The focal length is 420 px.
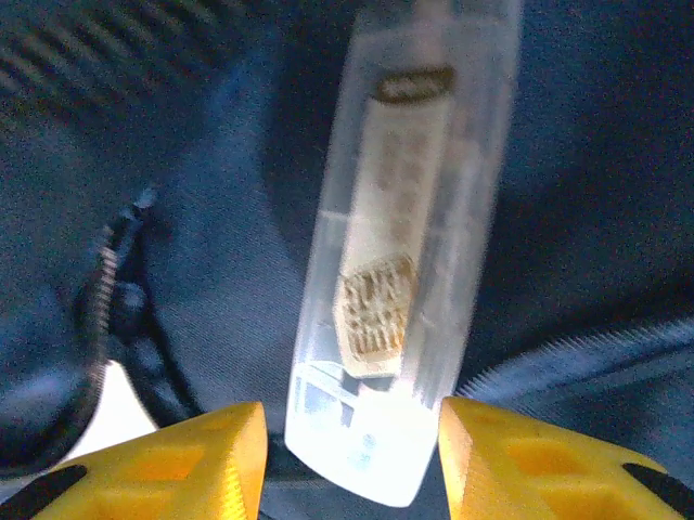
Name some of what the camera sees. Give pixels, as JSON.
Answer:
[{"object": "clear plastic case", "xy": [401, 249]}]

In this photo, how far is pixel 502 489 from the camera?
0.06m

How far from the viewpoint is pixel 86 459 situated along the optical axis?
67 mm

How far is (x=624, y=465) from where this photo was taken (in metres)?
0.06

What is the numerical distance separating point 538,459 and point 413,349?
0.126 feet

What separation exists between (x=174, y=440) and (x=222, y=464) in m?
0.01

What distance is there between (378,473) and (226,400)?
0.09 meters

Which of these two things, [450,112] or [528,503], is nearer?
[528,503]

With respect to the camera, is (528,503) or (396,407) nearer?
(528,503)

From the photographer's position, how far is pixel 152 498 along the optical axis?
5.9 centimetres

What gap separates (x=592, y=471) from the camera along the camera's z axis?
62 mm

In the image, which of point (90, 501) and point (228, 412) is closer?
point (90, 501)

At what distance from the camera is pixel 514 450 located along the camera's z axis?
71mm

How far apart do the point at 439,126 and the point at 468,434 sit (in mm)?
66

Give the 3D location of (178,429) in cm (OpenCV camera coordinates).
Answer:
(-3.1, 3.1, 7.7)

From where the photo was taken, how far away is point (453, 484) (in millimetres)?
84

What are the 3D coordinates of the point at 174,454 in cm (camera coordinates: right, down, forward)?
(-3.0, 3.3, 7.2)

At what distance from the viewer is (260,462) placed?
90mm
